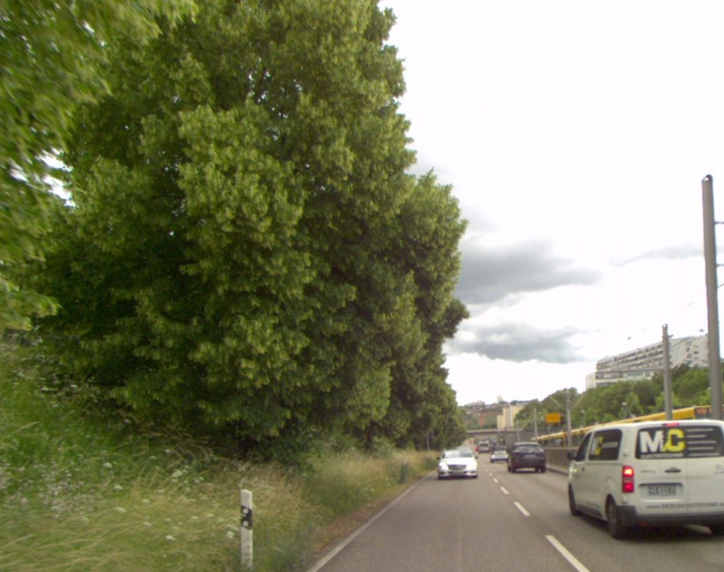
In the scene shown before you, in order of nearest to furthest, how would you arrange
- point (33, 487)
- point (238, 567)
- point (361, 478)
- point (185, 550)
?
1. point (185, 550)
2. point (238, 567)
3. point (33, 487)
4. point (361, 478)

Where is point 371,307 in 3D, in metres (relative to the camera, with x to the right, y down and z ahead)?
(0.28, 0.48, 13.33)

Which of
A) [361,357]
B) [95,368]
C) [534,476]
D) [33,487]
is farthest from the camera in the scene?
[534,476]

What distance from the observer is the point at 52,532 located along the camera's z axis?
6208mm

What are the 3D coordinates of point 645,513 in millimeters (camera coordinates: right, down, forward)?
(3651, 2812, 6966)

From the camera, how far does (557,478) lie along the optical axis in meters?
25.6

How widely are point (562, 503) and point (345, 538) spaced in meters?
7.23

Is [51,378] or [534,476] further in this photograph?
[534,476]

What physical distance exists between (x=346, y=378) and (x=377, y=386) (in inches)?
84.0

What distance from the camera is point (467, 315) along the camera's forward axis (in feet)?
96.0

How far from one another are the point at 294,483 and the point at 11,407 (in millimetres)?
6093

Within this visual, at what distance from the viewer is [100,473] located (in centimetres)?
946

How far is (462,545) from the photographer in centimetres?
920

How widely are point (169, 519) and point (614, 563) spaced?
5.75m

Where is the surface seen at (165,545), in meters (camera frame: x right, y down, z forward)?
(-2.17, 2.85, 6.68)

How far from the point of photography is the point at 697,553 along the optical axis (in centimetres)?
748

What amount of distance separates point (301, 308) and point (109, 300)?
3.29 meters

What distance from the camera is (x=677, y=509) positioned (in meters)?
6.85

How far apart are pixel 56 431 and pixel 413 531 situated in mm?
6172

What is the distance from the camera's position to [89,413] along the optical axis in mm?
11995

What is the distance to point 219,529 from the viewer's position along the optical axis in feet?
24.4

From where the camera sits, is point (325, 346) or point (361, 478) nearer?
point (325, 346)

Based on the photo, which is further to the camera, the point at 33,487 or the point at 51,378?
the point at 51,378
